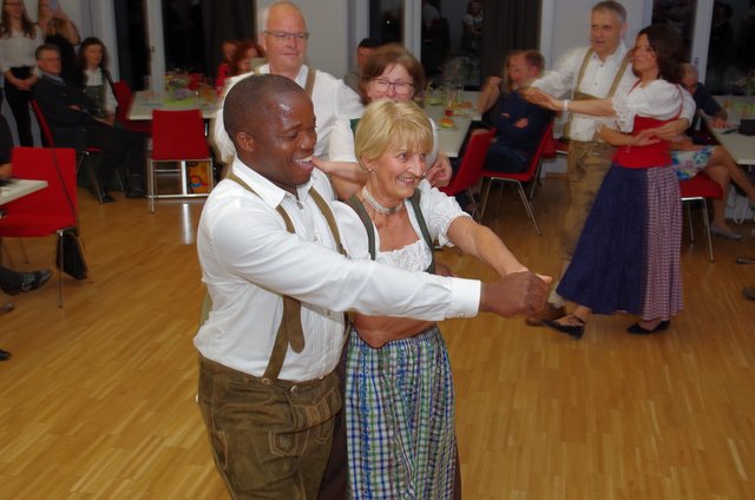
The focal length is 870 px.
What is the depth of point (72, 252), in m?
5.828
